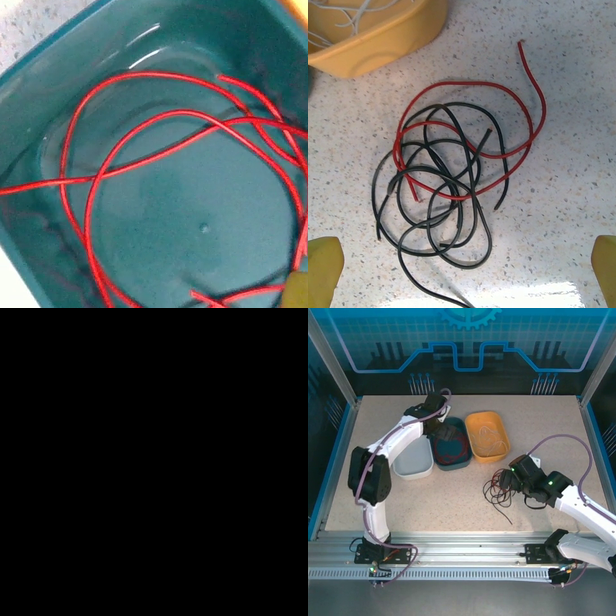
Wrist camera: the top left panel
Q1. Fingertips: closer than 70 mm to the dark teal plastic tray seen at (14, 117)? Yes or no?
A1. No.

